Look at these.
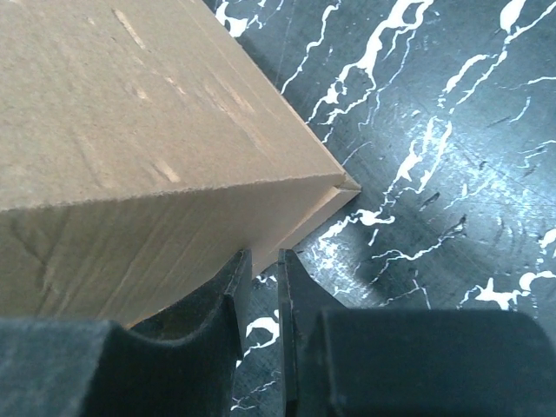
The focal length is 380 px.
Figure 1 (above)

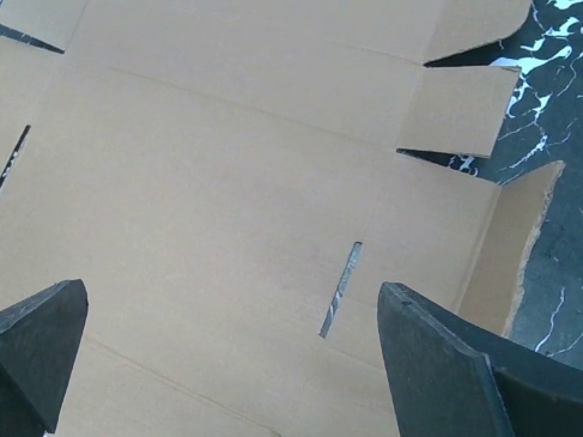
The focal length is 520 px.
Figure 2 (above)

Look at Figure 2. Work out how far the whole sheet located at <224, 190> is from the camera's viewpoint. about 33.6 cm
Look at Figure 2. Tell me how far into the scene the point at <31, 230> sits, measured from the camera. about 35.0 cm
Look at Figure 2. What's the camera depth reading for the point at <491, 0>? about 33.2 cm
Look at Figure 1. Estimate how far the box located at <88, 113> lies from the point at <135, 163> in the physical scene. about 1.5 cm
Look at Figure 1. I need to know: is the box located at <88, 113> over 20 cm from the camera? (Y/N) N
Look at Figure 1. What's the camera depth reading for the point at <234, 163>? about 10.9 cm
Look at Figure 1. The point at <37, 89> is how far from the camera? about 7.4 cm
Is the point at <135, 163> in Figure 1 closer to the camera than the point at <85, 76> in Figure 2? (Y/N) Y
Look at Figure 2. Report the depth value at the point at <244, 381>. about 30.2 cm
